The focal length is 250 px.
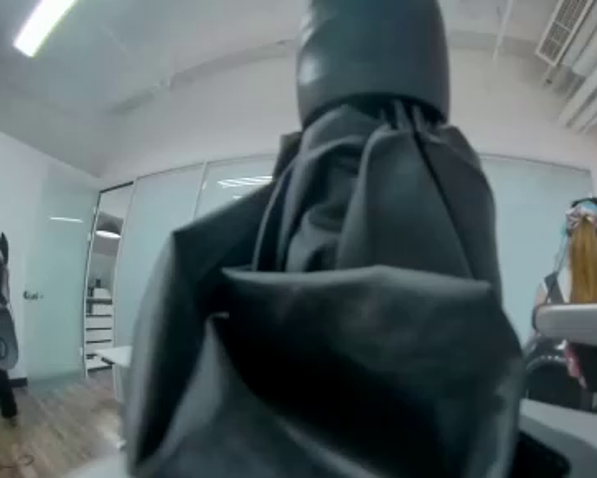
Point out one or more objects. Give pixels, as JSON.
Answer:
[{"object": "umbrella", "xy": [350, 356]}]

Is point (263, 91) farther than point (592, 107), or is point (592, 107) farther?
point (263, 91)

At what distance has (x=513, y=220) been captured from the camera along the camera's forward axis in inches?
60.35

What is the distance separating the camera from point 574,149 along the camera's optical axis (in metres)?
1.434

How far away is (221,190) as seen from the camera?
8.792 feet

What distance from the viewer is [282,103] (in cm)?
270.6

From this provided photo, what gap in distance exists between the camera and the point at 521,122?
1688mm

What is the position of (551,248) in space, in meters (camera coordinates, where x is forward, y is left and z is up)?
(1.351, -2.025, 0.012)

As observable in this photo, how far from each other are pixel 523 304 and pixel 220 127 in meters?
3.508

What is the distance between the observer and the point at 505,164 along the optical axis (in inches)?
65.58

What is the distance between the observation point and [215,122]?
2.960 metres

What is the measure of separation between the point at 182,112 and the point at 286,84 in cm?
141.9

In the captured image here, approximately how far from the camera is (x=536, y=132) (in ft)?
5.298

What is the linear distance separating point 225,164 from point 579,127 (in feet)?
12.188

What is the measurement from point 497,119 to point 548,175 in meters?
0.727

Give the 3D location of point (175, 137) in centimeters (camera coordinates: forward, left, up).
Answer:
(313.6, 155.3, 125.0)

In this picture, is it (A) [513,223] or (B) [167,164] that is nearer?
(A) [513,223]

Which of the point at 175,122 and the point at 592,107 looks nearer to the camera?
the point at 592,107
